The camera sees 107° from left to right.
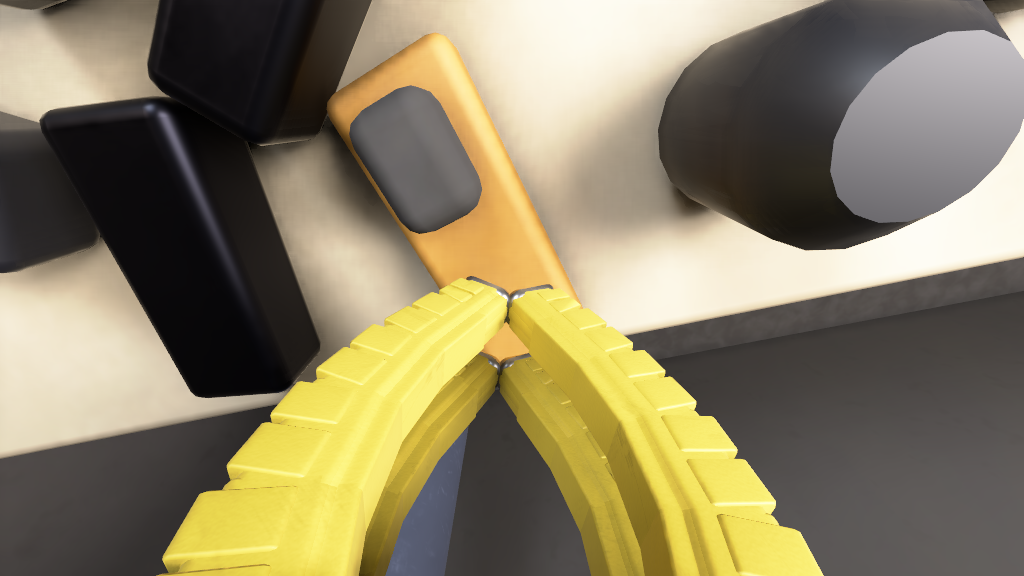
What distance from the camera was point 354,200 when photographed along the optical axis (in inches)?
7.66

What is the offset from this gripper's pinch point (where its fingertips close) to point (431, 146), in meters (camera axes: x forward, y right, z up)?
(-0.013, -0.025, 0.068)

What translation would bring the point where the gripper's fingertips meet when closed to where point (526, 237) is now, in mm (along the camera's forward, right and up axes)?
(28, 10, 42)

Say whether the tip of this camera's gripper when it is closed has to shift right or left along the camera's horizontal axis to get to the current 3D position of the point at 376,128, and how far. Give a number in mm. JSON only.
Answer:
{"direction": "left", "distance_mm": 43}

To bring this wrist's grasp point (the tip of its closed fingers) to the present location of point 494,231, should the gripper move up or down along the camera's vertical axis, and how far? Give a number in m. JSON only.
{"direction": "up", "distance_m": 0.044}

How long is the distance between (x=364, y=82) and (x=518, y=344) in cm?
13.5

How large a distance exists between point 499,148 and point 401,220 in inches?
2.05

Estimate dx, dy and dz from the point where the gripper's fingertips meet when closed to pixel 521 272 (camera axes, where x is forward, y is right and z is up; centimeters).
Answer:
(3.6, 0.8, 2.6)

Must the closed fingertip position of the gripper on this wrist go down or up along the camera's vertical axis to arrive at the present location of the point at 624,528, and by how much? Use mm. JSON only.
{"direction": "down", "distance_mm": 40}

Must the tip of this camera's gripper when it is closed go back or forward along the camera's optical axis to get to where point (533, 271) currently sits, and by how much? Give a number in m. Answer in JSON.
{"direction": "forward", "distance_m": 0.035}

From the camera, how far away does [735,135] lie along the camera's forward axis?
11.4 cm

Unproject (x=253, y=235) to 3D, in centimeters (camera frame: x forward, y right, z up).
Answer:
(17.7, -12.0, 2.4)

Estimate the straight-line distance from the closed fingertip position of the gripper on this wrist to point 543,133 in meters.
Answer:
0.099

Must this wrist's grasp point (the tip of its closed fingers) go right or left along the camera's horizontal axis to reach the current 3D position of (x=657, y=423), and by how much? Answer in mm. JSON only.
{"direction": "right", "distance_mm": 35}

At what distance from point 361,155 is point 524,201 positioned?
2.72 inches

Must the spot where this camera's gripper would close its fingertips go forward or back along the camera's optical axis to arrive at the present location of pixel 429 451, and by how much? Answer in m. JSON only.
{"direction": "back", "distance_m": 0.039}

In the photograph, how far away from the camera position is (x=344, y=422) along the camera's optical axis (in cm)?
7.3

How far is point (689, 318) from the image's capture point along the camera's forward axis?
22.1 cm

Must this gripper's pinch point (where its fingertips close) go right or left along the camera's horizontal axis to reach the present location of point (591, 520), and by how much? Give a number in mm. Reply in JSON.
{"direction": "right", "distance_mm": 23}

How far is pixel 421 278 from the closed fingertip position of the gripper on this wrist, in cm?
8.5
